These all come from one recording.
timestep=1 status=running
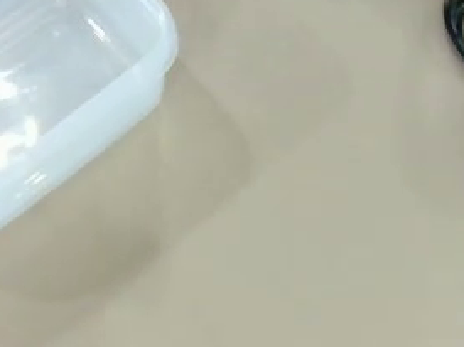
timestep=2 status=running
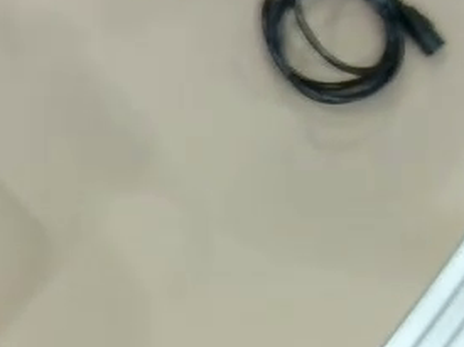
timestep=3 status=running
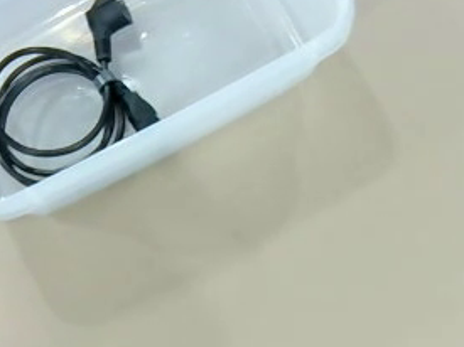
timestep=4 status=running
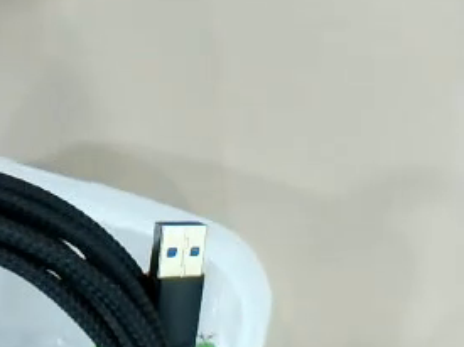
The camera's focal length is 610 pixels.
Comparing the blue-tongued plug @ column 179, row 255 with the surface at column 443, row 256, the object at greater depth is the surface at column 443, row 256.
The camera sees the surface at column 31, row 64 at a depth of 34 cm.
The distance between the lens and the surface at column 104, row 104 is 34 cm.
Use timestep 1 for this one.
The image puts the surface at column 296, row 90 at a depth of 56 cm.
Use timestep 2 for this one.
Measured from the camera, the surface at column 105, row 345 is 47 cm away.
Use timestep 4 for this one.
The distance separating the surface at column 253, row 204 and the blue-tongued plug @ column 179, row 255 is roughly 22 cm.
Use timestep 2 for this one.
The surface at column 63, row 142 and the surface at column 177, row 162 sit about 10 cm from each other.
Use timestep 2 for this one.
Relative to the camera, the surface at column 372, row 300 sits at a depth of 49 cm.
